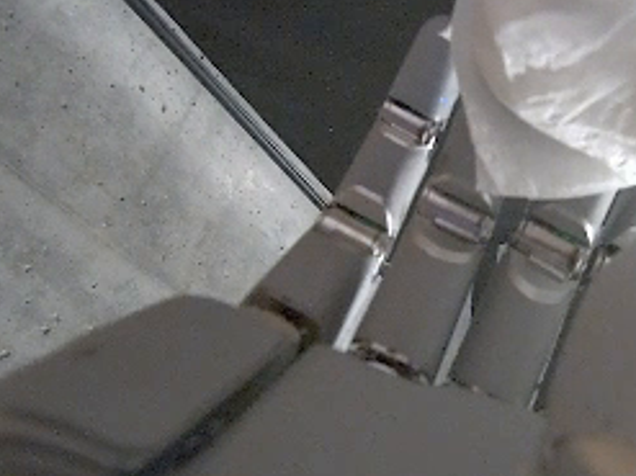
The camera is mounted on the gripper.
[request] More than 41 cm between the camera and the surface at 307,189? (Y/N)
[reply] Y.
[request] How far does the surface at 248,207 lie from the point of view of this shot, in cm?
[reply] 89.1 cm.
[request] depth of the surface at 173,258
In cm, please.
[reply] 78.4 cm.
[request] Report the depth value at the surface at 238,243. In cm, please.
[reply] 86.6 cm.
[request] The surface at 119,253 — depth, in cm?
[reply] 73.1 cm.
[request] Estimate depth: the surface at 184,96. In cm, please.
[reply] 82.1 cm.
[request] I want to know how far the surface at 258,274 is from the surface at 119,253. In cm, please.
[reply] 20.7 cm.
